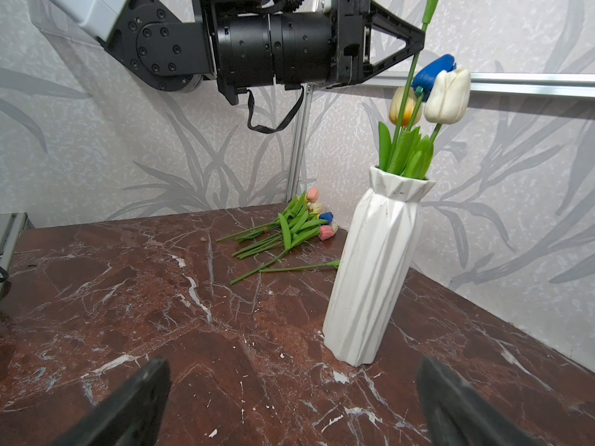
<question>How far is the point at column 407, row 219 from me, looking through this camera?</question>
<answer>0.281 meters</answer>
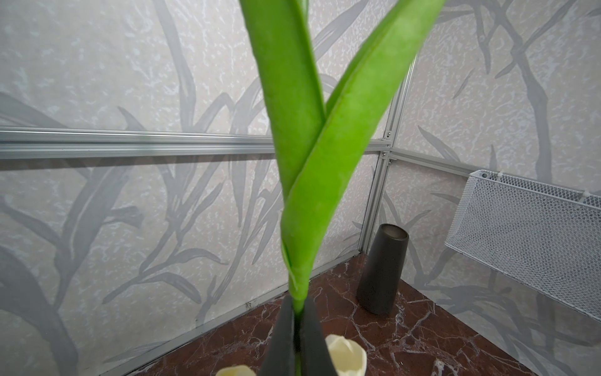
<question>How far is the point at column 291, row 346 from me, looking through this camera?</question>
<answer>0.066 meters</answer>
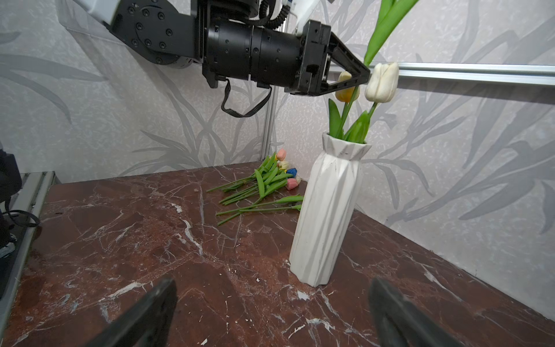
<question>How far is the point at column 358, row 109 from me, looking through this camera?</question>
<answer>0.631 meters</answer>
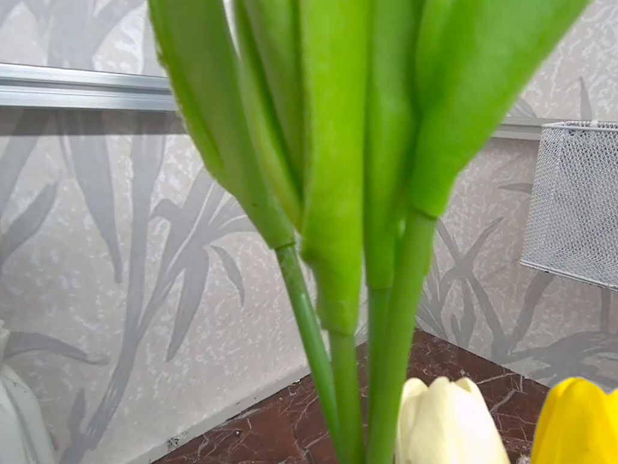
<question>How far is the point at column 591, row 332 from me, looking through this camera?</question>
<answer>0.568 meters</answer>
